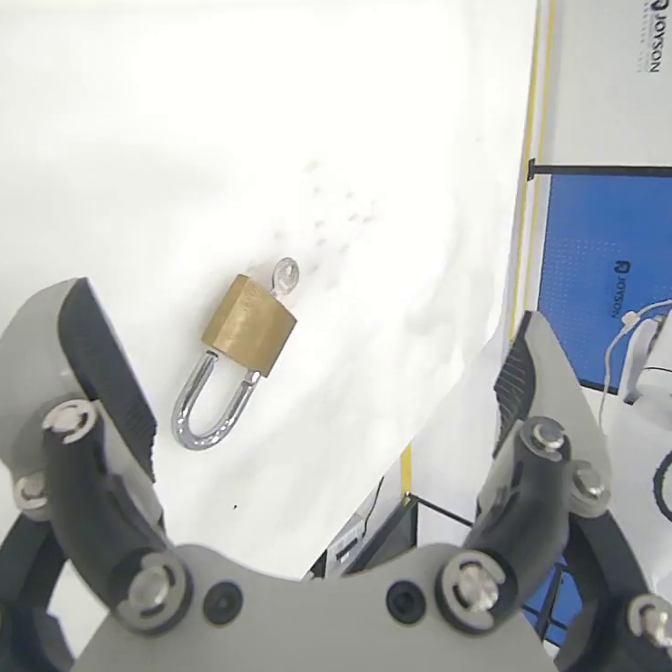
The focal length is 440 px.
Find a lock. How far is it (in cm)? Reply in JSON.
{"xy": [248, 327], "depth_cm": 18.9}
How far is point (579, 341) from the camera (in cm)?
315.3
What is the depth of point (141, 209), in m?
0.15
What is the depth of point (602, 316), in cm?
297.5
